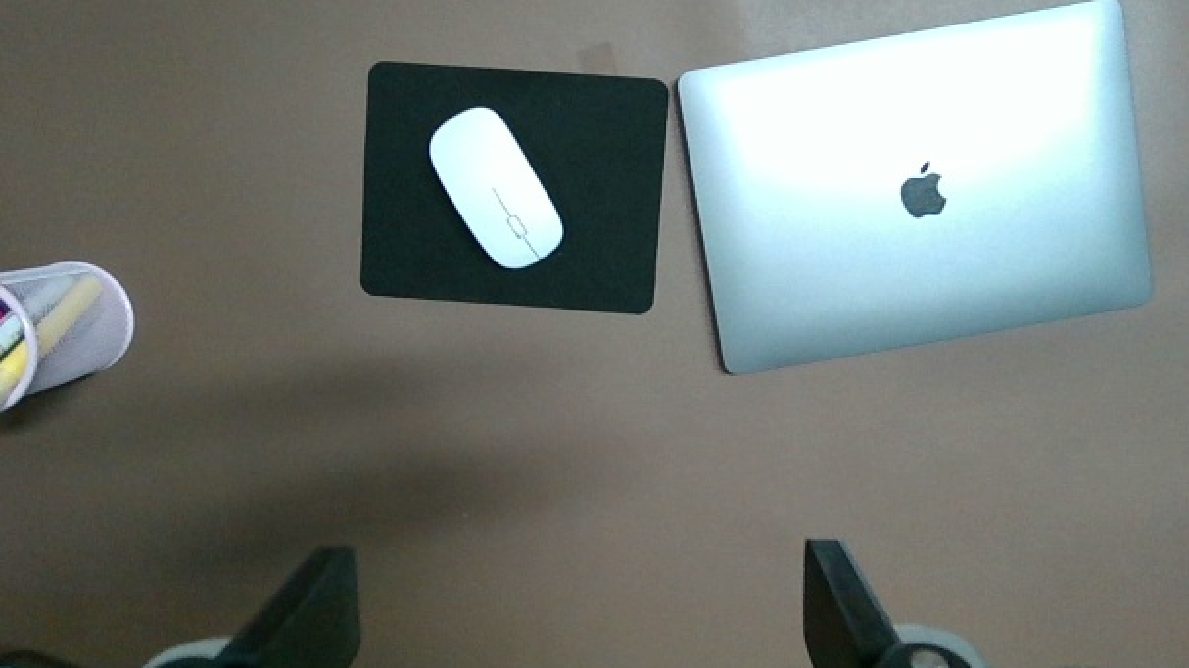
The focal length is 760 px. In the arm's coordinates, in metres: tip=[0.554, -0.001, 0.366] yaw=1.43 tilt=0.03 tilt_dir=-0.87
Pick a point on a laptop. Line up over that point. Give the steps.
Laptop: pixel (921, 187)
Going straight down, the gripper lands at: (630, 302)
Gap right in the picture ≈ 0.200 m
Gap up in the picture ≈ 0.077 m
Picture right, in the arm's axes = (cos(yaw), sin(yaw)) = (cos(1.43), sin(1.43)) = (0.140, 0.990)
Picture up, in the arm's axes = (-sin(yaw), cos(yaw)) = (-0.990, 0.140)
Move = gap right × picture right + gap up × picture up = 0.200 × (0.140, 0.990) + 0.077 × (-0.990, 0.140) = (-0.048, 0.209) m
Goal = tip + move = (0.554, -0.001) + (-0.048, 0.209) = (0.506, 0.208) m
Distance to move = √((-0.048)² + 0.209²) = 0.214 m
Lined up before the move (within 0.02 m)? 0.214 ≥ 0.02, so no
